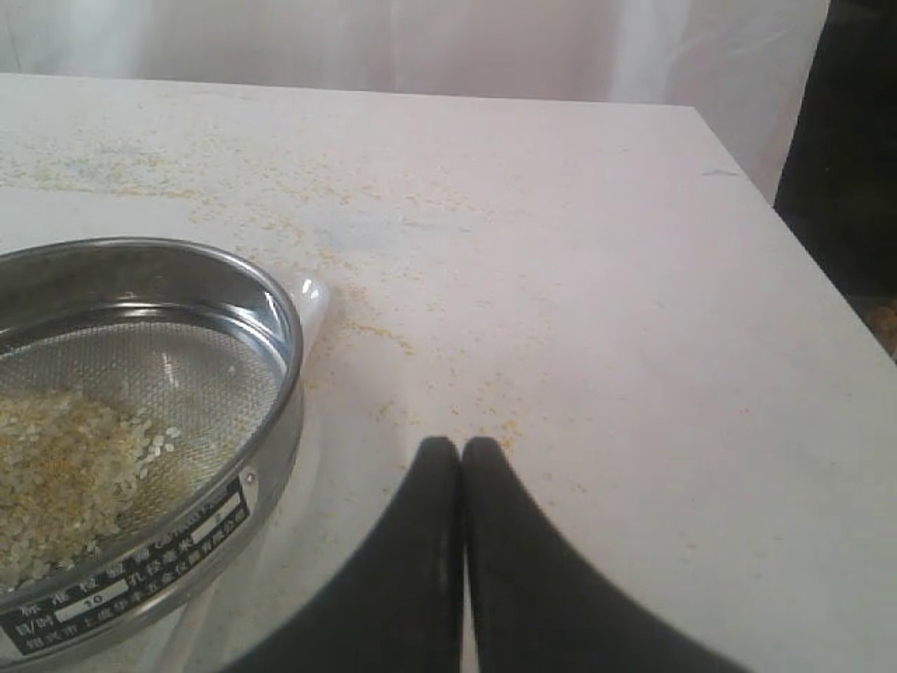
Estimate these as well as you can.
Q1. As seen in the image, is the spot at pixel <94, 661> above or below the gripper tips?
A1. below

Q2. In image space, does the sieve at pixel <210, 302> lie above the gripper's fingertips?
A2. yes

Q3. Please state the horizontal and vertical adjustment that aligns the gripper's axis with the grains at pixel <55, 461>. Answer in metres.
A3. 0.167 m left, then 0.093 m down

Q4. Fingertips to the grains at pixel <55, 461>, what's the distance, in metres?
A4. 0.248 m

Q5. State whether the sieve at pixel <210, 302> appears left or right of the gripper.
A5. left

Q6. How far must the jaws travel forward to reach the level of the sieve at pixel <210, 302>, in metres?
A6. 0.248 m

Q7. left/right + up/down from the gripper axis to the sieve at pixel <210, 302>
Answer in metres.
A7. 0.125 m left, then 0.053 m down

